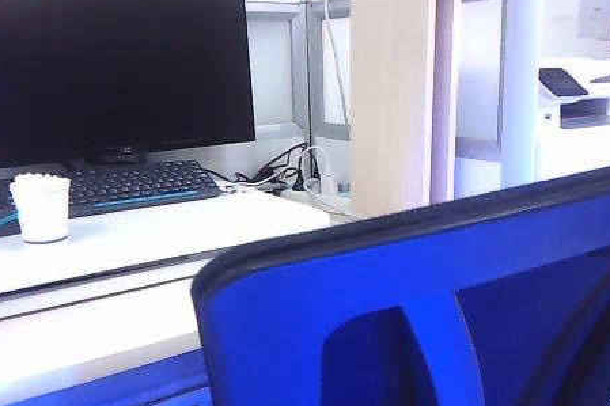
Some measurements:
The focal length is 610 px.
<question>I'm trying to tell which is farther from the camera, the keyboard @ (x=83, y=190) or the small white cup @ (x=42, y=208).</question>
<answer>the keyboard</answer>
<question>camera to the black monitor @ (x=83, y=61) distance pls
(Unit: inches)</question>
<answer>approximately 45.3 in</answer>
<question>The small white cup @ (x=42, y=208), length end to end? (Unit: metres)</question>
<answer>approximately 0.100 m</answer>
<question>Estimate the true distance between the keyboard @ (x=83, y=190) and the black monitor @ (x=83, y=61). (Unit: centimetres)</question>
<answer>approximately 24.3 cm</answer>
